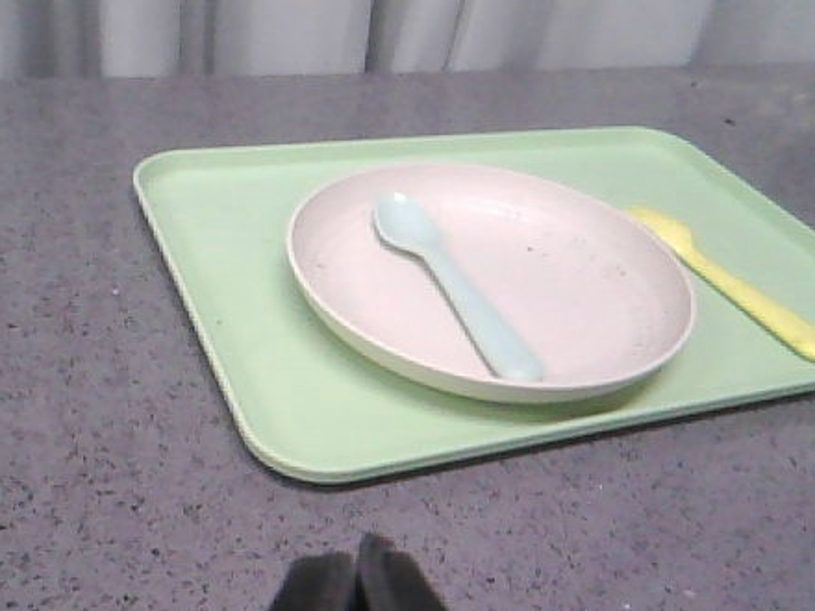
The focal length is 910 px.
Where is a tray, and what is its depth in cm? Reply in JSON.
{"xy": [319, 411], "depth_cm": 37.9}
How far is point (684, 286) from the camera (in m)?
0.444
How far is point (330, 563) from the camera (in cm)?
11.3
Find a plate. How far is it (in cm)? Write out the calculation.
Location: (591, 287)
Opposite edges: (289, 231), (687, 335)
Apparent size = √((687 - 289)² + (335 - 231)²) = 411 px
True size ≈ 19.1 cm
Distance from the camera = focal length · true size / apparent size = 910 · 19.1 / 411 = 42.3 cm
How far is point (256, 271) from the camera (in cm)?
45.2
